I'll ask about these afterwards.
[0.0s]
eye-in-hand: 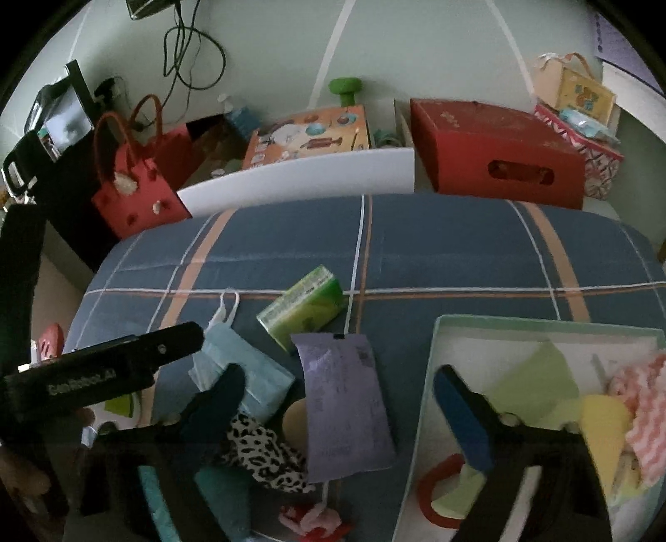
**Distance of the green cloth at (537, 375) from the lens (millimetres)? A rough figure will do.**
149 millimeters.

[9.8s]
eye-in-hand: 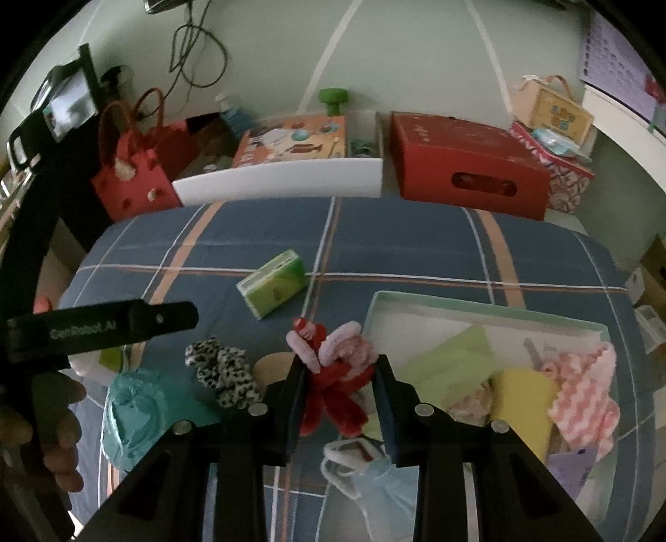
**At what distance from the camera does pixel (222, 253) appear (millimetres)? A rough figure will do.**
318 millimeters.

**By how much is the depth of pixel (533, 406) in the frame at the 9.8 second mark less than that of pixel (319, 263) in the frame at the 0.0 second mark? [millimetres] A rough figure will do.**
110 millimeters.

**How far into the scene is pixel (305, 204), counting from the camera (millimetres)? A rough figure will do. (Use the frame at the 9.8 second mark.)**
365 millimeters.

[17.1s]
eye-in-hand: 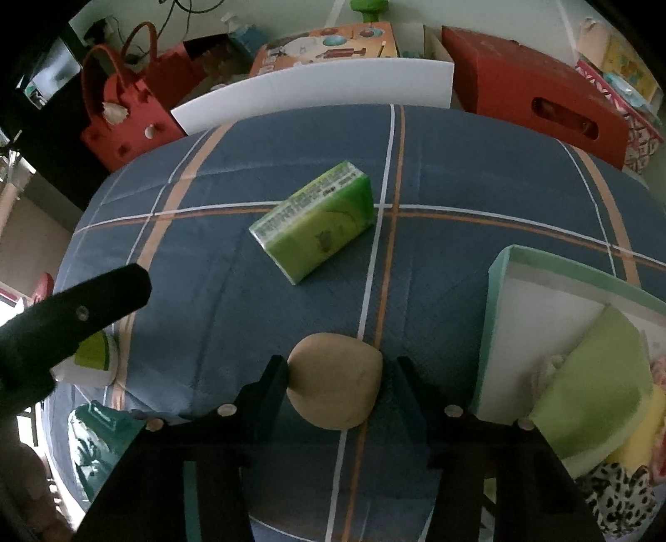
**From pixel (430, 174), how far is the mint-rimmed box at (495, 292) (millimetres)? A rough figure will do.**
108 millimeters.

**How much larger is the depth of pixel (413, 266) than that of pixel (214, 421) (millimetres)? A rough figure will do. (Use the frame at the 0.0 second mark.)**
159 millimeters.

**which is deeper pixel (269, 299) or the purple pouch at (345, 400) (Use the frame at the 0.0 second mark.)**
Pixel (269, 299).

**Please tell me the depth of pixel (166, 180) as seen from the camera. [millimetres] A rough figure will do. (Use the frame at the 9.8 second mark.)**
402 millimeters.

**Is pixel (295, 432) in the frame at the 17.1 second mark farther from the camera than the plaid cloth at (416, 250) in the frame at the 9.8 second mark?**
No.

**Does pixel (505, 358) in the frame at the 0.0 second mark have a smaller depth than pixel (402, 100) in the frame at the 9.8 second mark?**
Yes.

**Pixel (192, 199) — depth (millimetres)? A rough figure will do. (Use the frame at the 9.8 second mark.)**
439 millimeters.

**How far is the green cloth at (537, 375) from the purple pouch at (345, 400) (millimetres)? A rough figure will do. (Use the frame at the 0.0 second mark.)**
153 millimeters.

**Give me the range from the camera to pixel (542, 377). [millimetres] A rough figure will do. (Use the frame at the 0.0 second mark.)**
146 millimeters.

